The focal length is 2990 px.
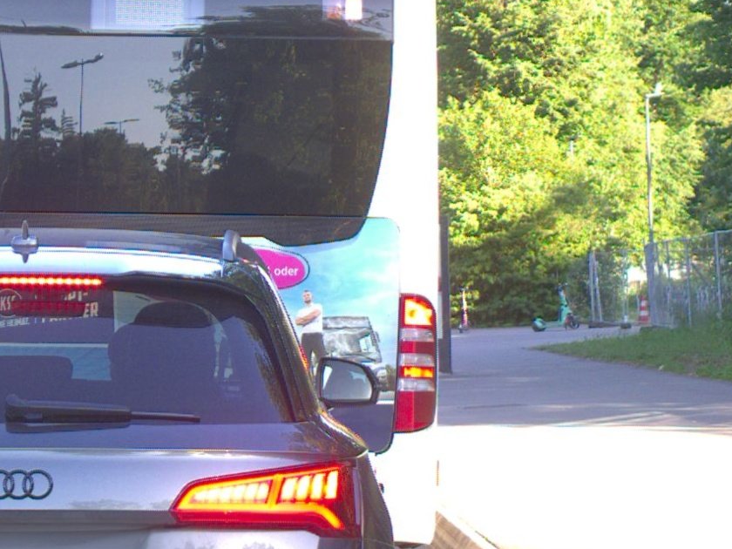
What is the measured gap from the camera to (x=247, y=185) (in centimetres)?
1260

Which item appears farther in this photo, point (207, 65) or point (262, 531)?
point (207, 65)

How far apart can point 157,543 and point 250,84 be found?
595cm

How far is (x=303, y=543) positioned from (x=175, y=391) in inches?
18.4

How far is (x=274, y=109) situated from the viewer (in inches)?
496

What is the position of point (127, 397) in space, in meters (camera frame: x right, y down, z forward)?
(-0.59, 0.31, 7.43)

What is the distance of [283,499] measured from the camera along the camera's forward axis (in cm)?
689

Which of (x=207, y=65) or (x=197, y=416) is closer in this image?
(x=197, y=416)

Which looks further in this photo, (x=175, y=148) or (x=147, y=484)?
(x=175, y=148)

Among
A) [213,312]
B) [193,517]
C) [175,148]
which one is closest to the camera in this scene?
[193,517]

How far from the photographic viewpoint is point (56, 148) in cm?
1254

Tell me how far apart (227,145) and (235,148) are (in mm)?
58

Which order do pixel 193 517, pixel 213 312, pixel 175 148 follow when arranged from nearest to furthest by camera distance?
1. pixel 193 517
2. pixel 213 312
3. pixel 175 148

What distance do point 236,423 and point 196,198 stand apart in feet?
18.8

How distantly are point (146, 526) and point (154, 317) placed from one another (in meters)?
0.55

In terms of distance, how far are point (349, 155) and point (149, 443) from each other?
5853mm

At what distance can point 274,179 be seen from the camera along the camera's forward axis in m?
12.6

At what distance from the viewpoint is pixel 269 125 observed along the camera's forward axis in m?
12.6

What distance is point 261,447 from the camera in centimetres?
688

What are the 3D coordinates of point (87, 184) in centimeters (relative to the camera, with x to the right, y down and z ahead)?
(-117, -38, 1257)

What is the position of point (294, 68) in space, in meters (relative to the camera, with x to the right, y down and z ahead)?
(-0.30, -0.86, 12.61)

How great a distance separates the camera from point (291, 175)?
12.6 m

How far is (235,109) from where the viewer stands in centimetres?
1257
